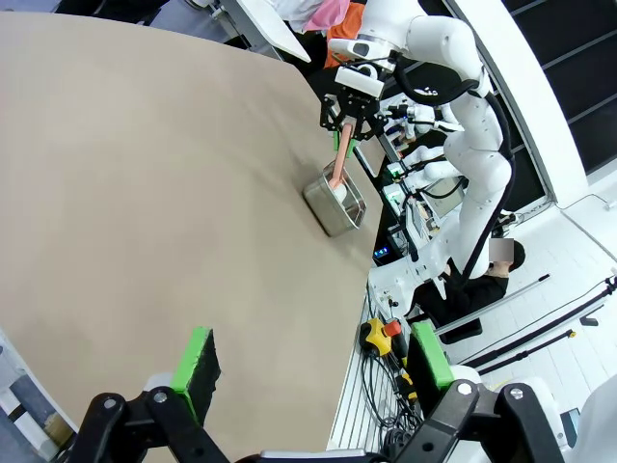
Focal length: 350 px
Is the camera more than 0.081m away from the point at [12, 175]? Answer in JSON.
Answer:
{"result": true}
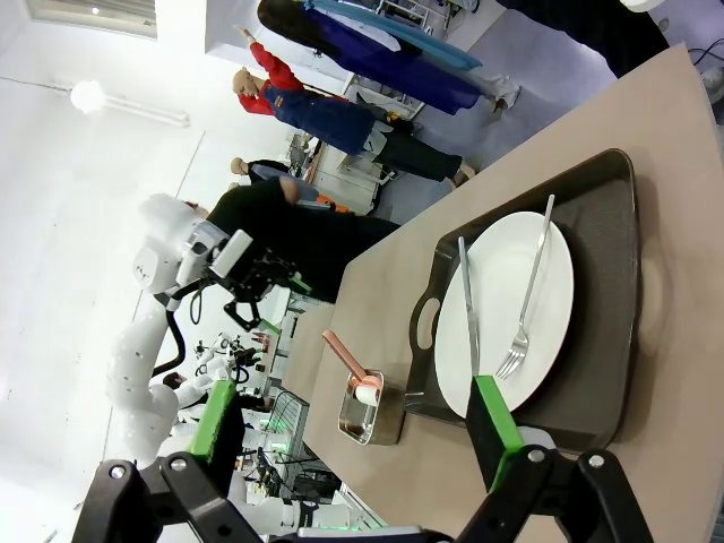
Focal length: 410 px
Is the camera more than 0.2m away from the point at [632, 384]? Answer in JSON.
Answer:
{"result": true}
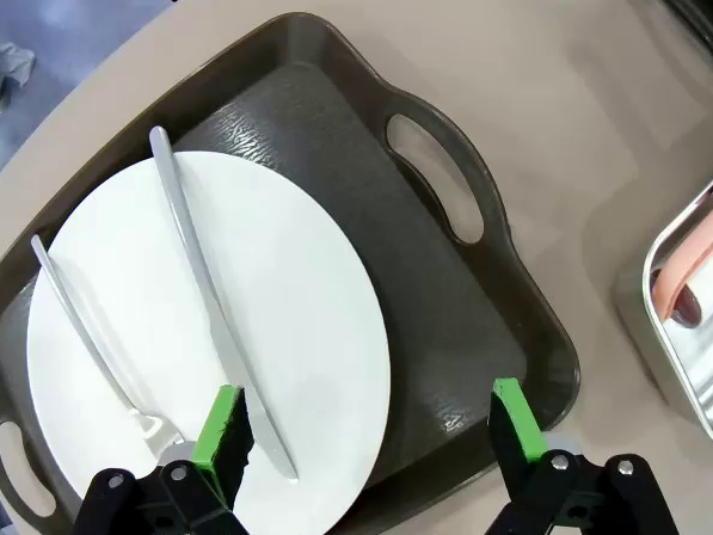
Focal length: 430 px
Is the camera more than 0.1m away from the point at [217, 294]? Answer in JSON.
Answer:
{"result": true}
